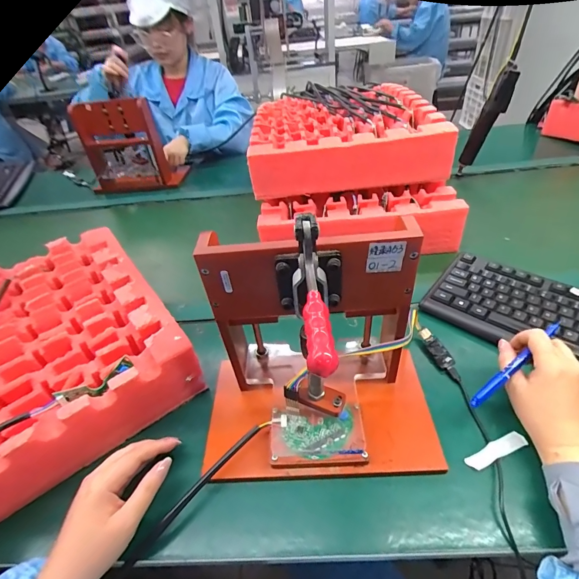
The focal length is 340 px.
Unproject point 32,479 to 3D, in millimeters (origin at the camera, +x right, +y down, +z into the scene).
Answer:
(-256, 189, 341)

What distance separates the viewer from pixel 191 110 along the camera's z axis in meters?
1.224

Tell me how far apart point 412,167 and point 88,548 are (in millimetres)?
647

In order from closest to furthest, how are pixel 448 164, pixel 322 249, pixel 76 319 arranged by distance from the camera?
pixel 322 249, pixel 76 319, pixel 448 164

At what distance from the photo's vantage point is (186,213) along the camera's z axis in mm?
927

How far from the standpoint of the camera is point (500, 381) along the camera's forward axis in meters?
0.352

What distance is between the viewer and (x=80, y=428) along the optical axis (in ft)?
1.147

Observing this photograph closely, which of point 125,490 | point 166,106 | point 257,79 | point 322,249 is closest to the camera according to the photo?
point 322,249

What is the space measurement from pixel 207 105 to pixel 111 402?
3.780 ft

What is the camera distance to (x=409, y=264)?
0.971 ft

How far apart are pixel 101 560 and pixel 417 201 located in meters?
0.637

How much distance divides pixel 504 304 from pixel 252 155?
44.9cm

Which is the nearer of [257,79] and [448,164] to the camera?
[448,164]

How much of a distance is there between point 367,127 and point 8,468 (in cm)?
70.5

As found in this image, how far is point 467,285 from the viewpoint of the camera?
0.503 metres

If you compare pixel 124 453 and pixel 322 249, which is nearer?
pixel 322 249

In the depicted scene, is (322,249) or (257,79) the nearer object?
(322,249)

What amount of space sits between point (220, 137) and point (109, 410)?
96.2 cm

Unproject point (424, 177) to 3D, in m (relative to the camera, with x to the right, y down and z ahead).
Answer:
(0.237, -0.198, 0.606)

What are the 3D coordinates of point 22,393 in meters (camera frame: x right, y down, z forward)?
(-0.293, 0.114, 0.376)

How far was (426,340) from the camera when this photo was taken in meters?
0.456

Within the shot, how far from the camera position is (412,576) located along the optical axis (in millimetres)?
856

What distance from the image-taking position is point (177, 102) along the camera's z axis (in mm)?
1246
